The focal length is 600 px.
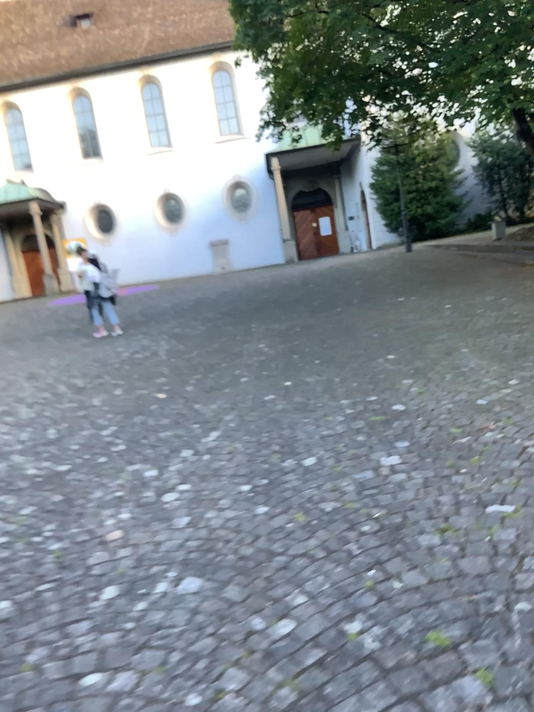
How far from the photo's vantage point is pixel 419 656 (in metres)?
1.85

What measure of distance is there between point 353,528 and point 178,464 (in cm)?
148

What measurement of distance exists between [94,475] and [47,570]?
1.12 meters

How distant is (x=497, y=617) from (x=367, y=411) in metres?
2.30

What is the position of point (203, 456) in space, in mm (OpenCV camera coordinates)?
(-408, 702, 3887)

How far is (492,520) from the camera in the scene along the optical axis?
2529 millimetres

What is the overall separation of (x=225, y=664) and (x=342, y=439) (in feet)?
6.48

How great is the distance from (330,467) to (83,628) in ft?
5.21

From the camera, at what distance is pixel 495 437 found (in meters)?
3.37

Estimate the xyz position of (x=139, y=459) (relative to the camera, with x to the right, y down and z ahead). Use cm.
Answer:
(-85, 74, 401)

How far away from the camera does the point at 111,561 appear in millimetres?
2734

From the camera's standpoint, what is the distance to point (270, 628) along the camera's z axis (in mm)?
2096

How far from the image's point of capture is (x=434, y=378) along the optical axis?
470 cm

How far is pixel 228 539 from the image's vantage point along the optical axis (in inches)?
109

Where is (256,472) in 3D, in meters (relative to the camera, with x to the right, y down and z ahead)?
(-0.06, 0.73, 3.48)

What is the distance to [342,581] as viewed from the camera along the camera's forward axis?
2.29 meters

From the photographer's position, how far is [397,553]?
7.93 ft

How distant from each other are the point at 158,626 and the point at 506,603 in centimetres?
124
